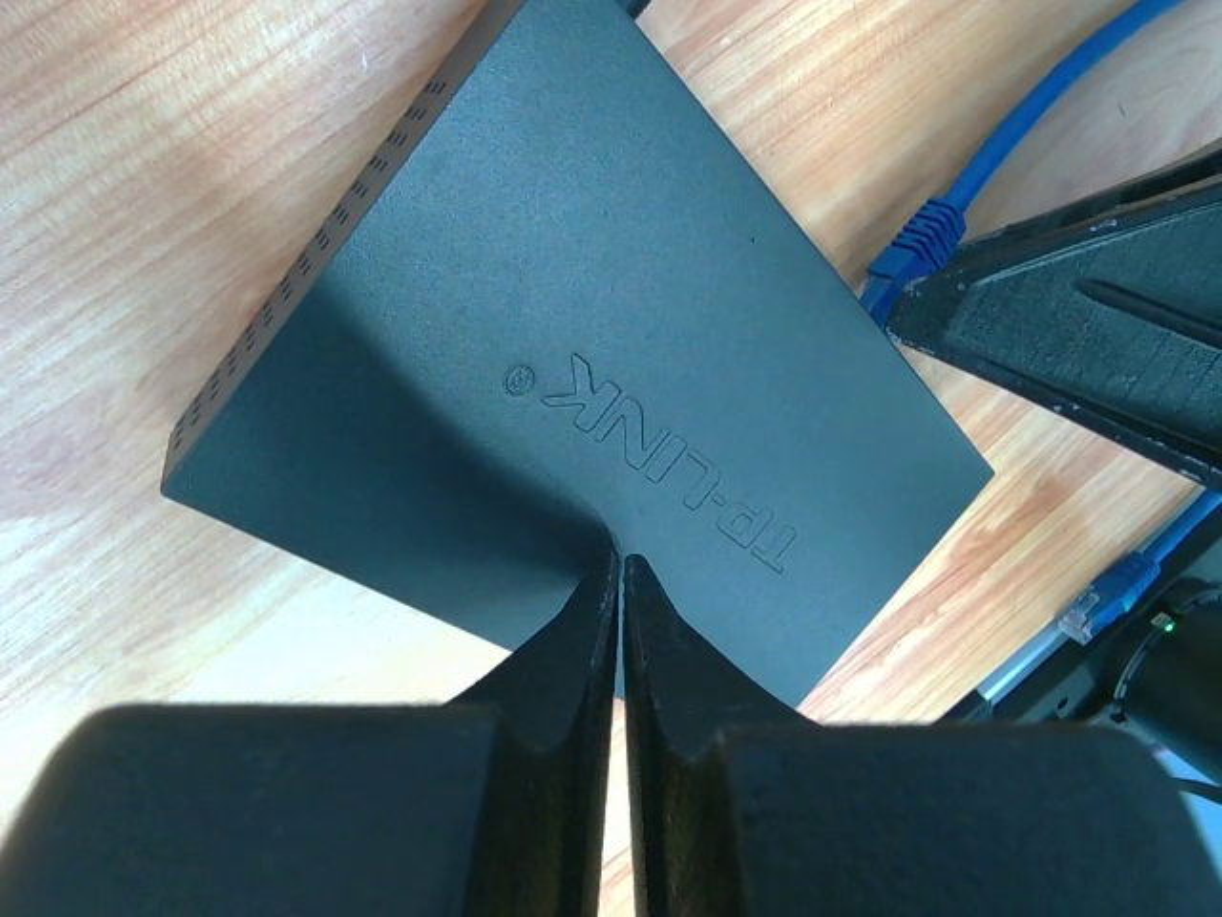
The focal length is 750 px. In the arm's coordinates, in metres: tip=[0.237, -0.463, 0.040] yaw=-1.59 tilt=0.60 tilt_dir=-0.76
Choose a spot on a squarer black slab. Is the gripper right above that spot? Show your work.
Squarer black slab: at (558, 335)
Where the gripper would land: (569, 507)
Gap right in the picture ≈ -0.011 m
Gap up in the picture ≈ 0.049 m
Picture right, in the arm's axes = (cos(yaw), sin(yaw)) = (cos(-1.59), sin(-1.59)) = (-0.019, -1.000)
Picture up, in the arm's axes = (-sin(yaw), cos(yaw)) = (1.000, -0.019)
Move = gap right × picture right + gap up × picture up = -0.011 × (-0.019, -1.000) + 0.049 × (1.000, -0.019) = (0.049, 0.010) m
New position = tip + move = (0.237, -0.463) + (0.049, 0.010) = (0.286, -0.453) m
Length of the move = √(0.049² + 0.010²) = 0.050 m
Lined up (within 0.02 m)? 0.050 ≥ 0.02, so no
